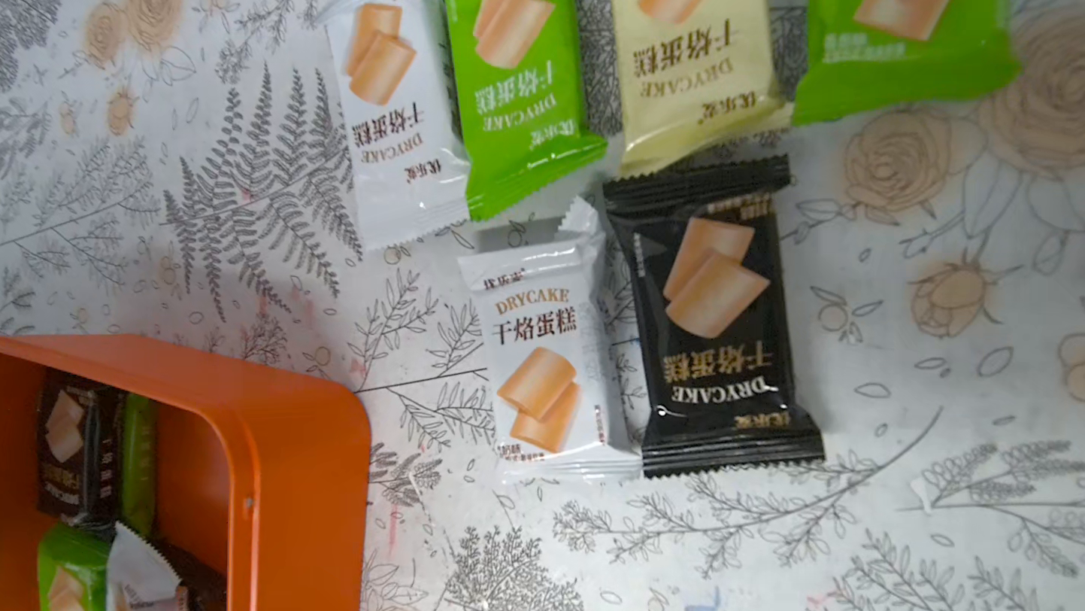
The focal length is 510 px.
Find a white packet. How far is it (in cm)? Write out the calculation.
Pixel: (533, 287)
Opposite edges: (488, 357), (607, 338)
Apparent size = √((607 - 488)² + (357 - 338)²) = 121 px
Physical size ≈ 4.2 cm
Distance = focal length × physical size / apparent size = 510 × 4.2 / 121 = 17.7 cm
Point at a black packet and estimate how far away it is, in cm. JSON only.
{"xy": [728, 415], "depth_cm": 15.1}
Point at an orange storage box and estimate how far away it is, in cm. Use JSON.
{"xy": [262, 469], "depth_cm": 17.0}
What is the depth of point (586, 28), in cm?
17.1
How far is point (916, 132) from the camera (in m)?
0.142
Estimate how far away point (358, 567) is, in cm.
22.1
